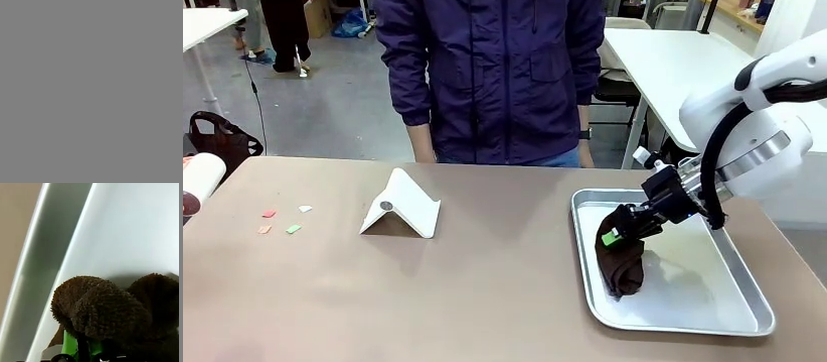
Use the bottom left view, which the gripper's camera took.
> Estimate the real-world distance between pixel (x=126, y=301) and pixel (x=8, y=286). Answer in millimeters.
Around 135 mm.
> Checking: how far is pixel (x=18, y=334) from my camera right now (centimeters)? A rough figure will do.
The depth is 20 cm.
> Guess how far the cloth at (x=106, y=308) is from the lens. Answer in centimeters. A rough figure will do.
I'd estimate 12 cm.
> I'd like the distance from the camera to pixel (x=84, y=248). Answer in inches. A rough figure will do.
Approximately 7 in.
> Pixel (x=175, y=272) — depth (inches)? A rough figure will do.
Around 5 in.
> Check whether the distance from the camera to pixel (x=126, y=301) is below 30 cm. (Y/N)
Y
